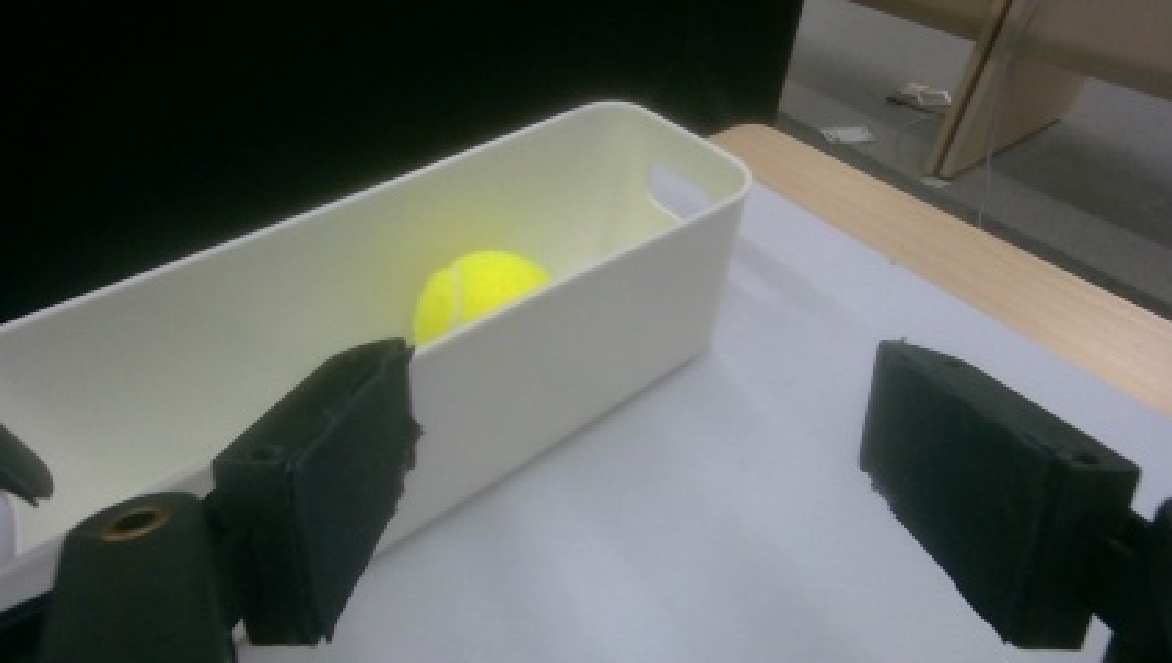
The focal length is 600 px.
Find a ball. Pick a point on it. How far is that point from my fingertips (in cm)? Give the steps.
Where the fingertips would meet: at (632, 366), depth ≈ 11.2 cm
Ball: at (476, 291), depth ≈ 24.7 cm
Forward = object depth - fingertip depth = 24.7 - 11.2 = 13.5 cm
Right of the fingertips ≈ -5.3 cm
Down from the fingertips ≈ -2.3 cm
Total distance = √(forward² + right² + down²) = √(13.5² + (-5.3)² + (-2.3)²) = 14.7 cm
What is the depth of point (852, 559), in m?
0.226
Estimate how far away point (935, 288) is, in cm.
32.7
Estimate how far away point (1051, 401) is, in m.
0.272
